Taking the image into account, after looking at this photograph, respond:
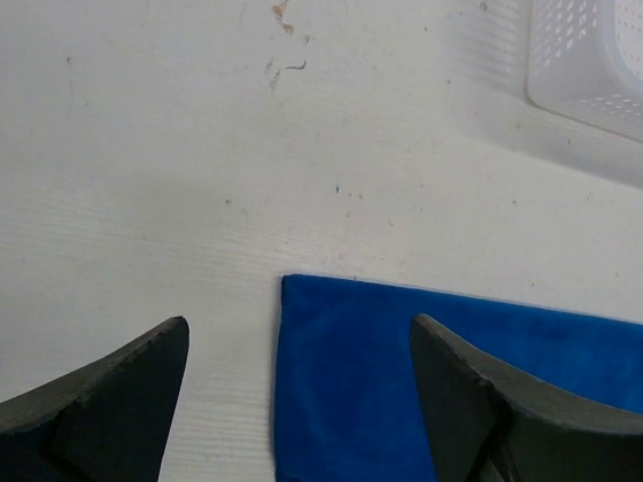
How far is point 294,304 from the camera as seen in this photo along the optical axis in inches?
11.63

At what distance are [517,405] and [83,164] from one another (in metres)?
0.27

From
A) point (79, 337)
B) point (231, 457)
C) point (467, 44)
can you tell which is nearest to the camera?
point (79, 337)

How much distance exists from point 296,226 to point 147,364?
200 millimetres

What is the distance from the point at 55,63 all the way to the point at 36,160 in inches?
2.33

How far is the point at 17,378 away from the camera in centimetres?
24.2

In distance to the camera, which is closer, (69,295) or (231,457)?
(69,295)

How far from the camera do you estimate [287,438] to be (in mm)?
285

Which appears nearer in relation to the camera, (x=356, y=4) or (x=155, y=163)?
(x=155, y=163)

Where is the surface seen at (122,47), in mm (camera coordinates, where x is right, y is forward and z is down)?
(-123, 277, -120)

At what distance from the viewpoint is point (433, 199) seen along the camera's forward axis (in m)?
0.34

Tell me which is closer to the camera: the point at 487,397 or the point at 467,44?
the point at 487,397

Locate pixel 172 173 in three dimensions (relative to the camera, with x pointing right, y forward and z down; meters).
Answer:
(-0.093, 0.280, -0.042)

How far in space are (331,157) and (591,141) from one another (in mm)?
260

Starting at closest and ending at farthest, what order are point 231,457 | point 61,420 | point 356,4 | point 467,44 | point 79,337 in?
point 61,420 < point 79,337 < point 231,457 < point 356,4 < point 467,44

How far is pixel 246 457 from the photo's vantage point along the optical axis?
0.28 meters

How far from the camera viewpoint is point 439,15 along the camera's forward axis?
1.186ft

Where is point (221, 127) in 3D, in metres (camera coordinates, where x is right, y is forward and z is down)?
(-0.065, 0.293, -0.074)

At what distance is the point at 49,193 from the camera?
256mm

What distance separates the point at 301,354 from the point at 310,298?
3.6 cm

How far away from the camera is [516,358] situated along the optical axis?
0.35m

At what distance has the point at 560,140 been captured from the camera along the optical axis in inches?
15.54

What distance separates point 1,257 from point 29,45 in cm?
12.4
